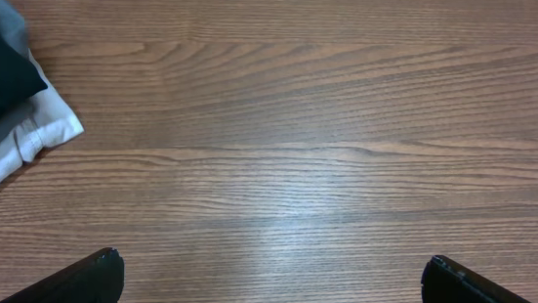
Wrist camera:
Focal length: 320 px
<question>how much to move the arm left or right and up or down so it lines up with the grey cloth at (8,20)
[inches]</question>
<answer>8.7 inches to the left, 2.3 inches up</answer>
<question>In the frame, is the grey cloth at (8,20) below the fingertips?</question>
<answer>Nope</answer>
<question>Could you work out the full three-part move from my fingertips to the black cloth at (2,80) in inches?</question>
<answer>7.4 inches to the left, 0.9 inches up, 5.7 inches forward</answer>
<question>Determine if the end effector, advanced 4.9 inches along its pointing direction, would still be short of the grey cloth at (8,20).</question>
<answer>Yep</answer>
